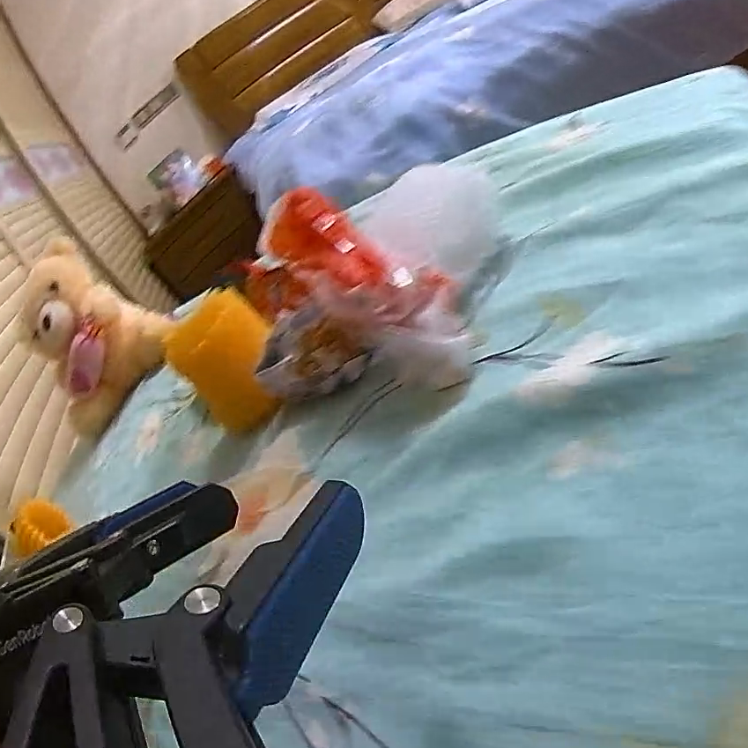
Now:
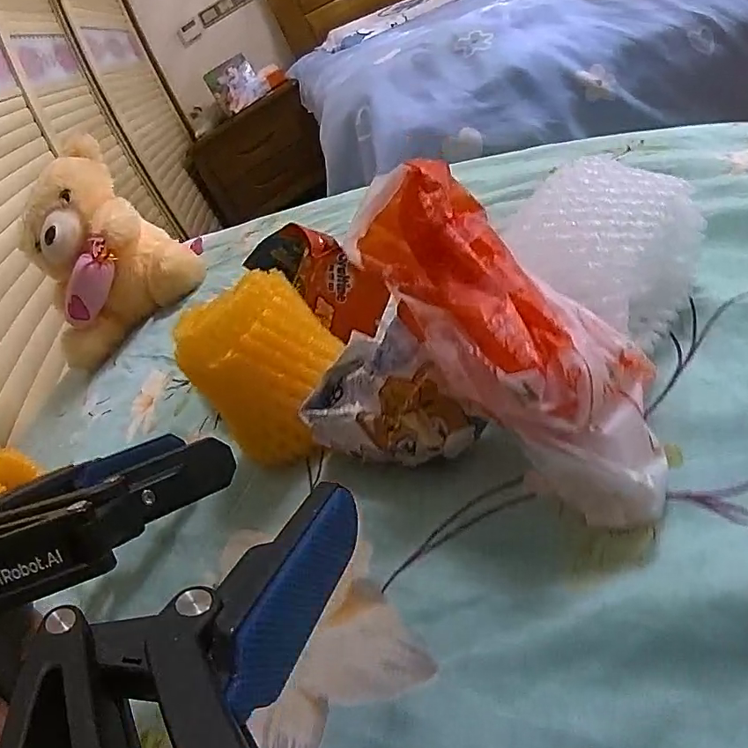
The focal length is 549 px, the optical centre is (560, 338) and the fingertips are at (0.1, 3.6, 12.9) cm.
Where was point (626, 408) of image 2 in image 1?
[430, 304]
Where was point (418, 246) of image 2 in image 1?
[301, 238]
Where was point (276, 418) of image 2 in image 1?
[240, 388]
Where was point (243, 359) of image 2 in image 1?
[212, 345]
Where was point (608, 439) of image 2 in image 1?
[419, 323]
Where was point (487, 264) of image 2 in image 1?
[337, 238]
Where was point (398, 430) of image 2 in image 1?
[312, 362]
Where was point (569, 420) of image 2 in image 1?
[392, 314]
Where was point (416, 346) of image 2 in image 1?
[315, 307]
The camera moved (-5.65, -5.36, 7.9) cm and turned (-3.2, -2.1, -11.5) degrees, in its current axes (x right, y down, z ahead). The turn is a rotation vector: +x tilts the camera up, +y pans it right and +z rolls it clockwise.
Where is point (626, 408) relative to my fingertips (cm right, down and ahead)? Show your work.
Match in image 1: (430, 304)
Lens distortion: small
Without the rotation = (430, 304) rotated by (3.2, 2.1, 11.5) degrees = (463, 250)
Disparity in x = 463 − 626 = -163 px
Pixels from centre = 463 − 560 = -97 px
Depth = (focal length × move right − pixels from centre × move ahead) / disparity = (549 × (-5.65) − (-97) × 7.9) / (-163) = (-3101.85 − (-766.3)) / (-163) = -2335.55 / (-163) = 14.3 cm
Right of the camera = (x − centre x) × depth / focal length = (626 − 560) × 14.3 / 549 = 1.7 cm
Down from the camera = (y − centre y) × depth / focal length = (408 − 338) × 14.3 / 549 = 1.8 cm
From the fingertips = (right, down, depth) − fingertips = (1.7, 1.8, 14.3) − (0.1, 3.6, 12.9) = (1.6, -1.8, 1.4) cm
Would the fingertips close on that exact spot? no
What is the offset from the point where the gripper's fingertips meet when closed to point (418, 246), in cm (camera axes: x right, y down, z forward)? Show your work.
Match in image 1: (301, 238)
Lens distortion: too large to triangulate
Estimated depth ≈ 13.9 cm
Right of the camera = (x − centre x) × depth / focal length = (418 − 560) × 13.9 / 549 = -3.6 cm
Down from the camera = (y − centre y) × depth / focal length = (246 − 338) × 13.9 / 549 = -2.3 cm
From the fingertips = (right, down, depth) − fingertips = (-3.6, -2.3, 13.9) − (0.1, 3.6, 12.9) = (-3.7, -5.9, 1.0) cm
Would the fingertips close on that exact spot? no
